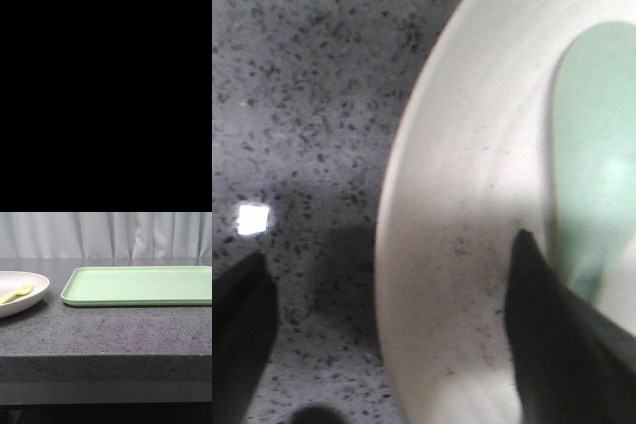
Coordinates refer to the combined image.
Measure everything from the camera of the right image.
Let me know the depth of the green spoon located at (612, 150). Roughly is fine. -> 122 mm
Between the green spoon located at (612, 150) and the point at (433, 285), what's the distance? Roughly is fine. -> 63 mm
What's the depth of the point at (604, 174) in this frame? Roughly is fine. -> 123 mm
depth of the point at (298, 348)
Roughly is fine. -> 138 mm
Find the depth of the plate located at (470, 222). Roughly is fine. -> 134 mm
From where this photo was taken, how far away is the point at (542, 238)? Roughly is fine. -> 139 mm
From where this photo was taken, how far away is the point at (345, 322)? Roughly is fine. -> 138 mm
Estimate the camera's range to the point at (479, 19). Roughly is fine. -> 104 mm
